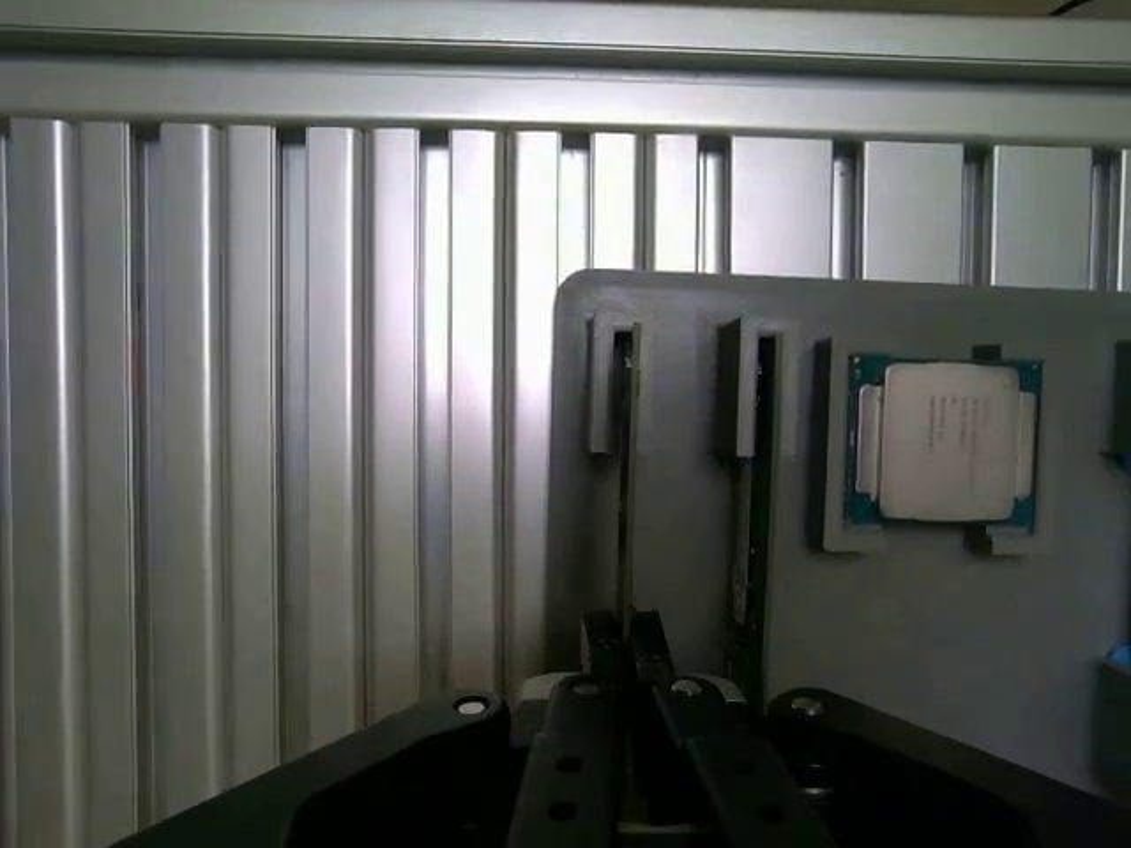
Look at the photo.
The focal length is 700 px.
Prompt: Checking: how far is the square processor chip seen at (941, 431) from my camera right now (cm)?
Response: It's about 18.4 cm away.

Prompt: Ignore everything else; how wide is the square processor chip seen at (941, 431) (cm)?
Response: Best guess: 5.2 cm.

